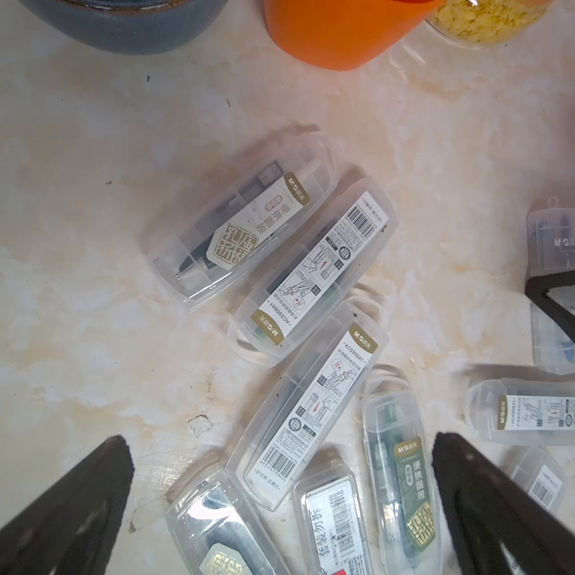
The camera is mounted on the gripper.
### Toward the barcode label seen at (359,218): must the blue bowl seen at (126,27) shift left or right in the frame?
right

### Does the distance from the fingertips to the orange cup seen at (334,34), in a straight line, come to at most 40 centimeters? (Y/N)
Y

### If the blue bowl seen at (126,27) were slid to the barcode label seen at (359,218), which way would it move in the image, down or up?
down

